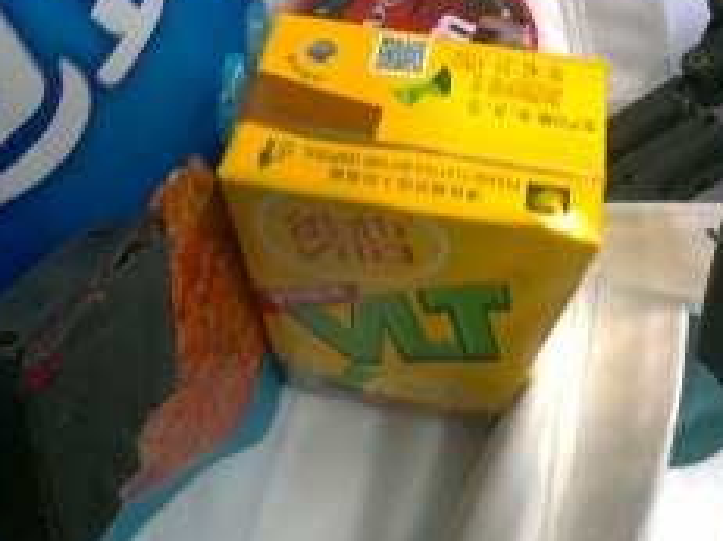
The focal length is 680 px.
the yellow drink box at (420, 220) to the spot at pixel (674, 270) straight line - 3.4 inches
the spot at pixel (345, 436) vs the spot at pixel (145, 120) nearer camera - the spot at pixel (145, 120)
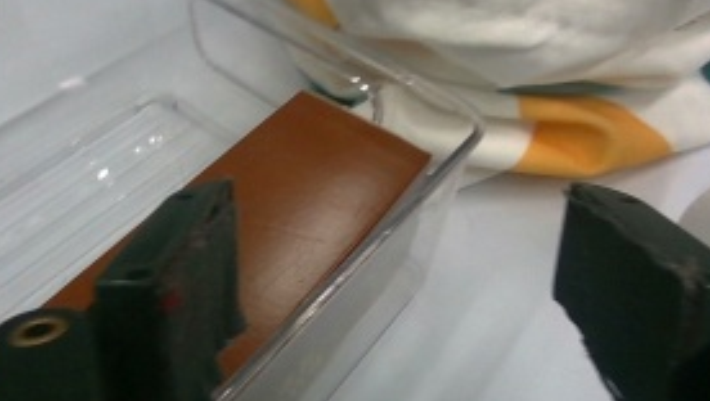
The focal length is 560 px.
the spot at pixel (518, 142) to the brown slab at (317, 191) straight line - 3.9 inches
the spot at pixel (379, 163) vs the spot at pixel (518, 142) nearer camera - the spot at pixel (379, 163)
